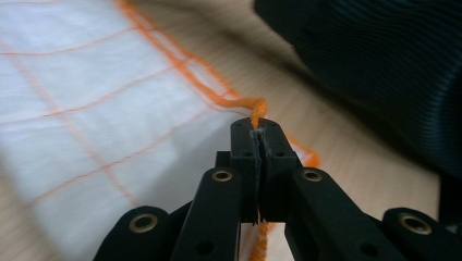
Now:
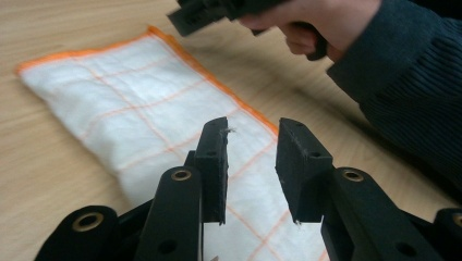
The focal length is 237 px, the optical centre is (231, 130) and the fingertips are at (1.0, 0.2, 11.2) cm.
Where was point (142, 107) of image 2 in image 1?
[30, 55]
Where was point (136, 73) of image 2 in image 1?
[34, 9]
